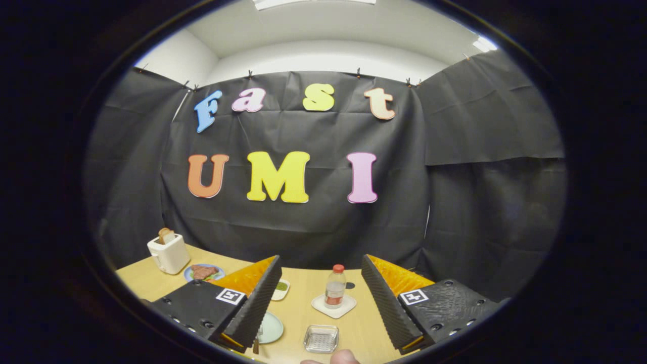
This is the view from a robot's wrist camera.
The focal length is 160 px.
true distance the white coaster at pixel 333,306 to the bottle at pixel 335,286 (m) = 0.113
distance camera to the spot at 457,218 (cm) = 66.0
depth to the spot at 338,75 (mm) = 946
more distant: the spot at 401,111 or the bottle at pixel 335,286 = spot at 401,111
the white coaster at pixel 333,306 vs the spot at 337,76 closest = white coaster at pixel 333,306
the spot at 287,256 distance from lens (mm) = 821
